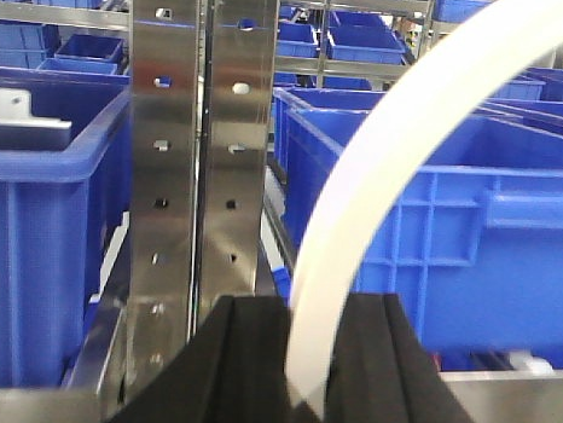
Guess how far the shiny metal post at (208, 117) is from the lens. 45.8 cm.
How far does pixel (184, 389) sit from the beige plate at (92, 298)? I can't see the beige plate here.
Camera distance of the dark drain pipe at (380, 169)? I can't answer that: there isn't a dark drain pipe in the photo.
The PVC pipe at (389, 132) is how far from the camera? 9.6 cm.
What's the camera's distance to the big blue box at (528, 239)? 50.1 cm.
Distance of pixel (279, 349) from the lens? 9.7 cm.
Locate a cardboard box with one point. I don't see a cardboard box.
